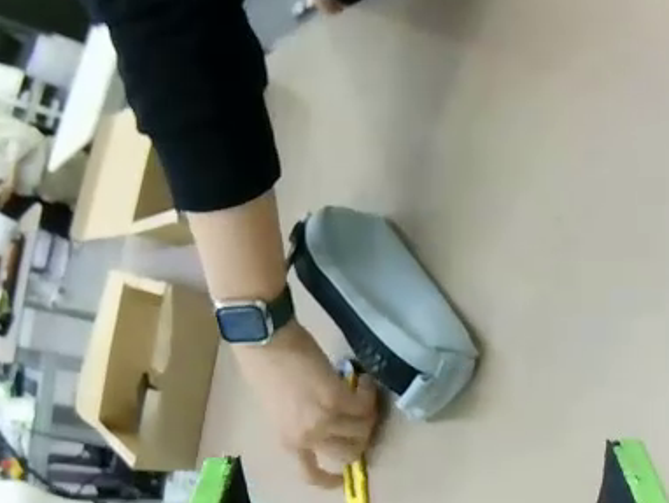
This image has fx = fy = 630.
Input: Find the depth of the spot at (365, 197). I need it in metres.
Output: 0.638 meters
Input: camera to the spot at (197, 458) distance pls
I need it in metres.
Output: 0.796 meters
Input: Give the depth of the spot at (140, 7) relative to the camera. I need it in metres.
Output: 0.414 meters
Input: How far apart, point to point, are the spot at (365, 197) and the spot at (140, 7), in metres?
Output: 0.304 meters
Input: closer to camera: the spot at (358, 156) or the spot at (212, 400)?
Output: the spot at (358, 156)
